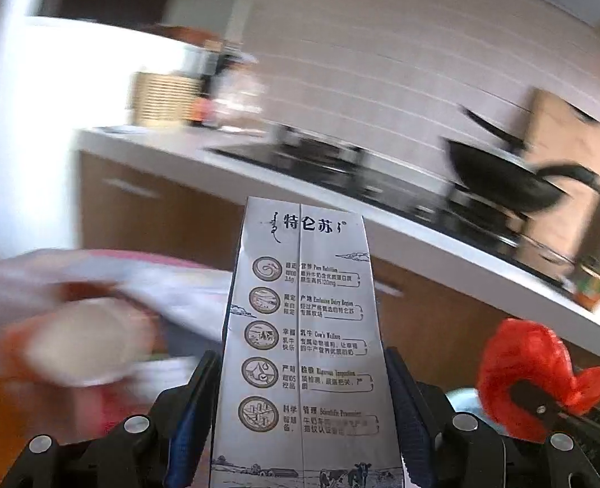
(1) From where the camera is, is the upright milk carton at (303, 366) the more distant one compared to the point at (201, 122)? Write 1 for yes and 0 for no.
Solution: 0
(2) please estimate depth for the point at (376, 109)
[centimeters]
Solution: 98.5 cm
(3) From the camera's point of view, which is nearer: the point at (296, 419) or the point at (367, 165)?
Solution: The point at (296, 419)
(4) So is the point at (596, 229) further from the camera than 100 cm, would you say? Write 1 for yes and 0 for no.
Solution: 0
(5) Report the depth value at the point at (355, 230). [centimeters]
Solution: 14.7 cm
(6) Measure the upright milk carton at (303, 366) to the point at (296, 419), straight line. [centimeters]
Solution: 1.8 cm
(7) Guess how far the point at (300, 253) is from the lens. [centimeters]
Solution: 13.4 cm
